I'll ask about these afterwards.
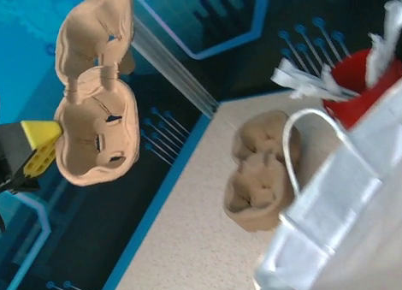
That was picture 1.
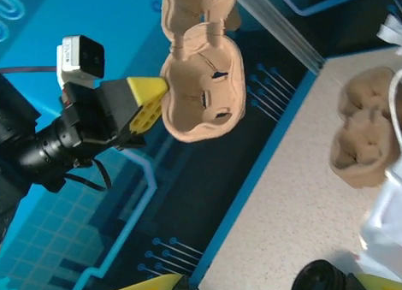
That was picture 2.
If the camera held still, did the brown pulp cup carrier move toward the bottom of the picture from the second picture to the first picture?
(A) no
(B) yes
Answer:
B
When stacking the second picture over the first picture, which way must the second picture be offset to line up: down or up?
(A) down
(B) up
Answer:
A
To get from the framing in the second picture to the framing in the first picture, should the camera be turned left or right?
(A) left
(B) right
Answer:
B
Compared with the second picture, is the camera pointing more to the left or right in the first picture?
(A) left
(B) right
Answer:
B
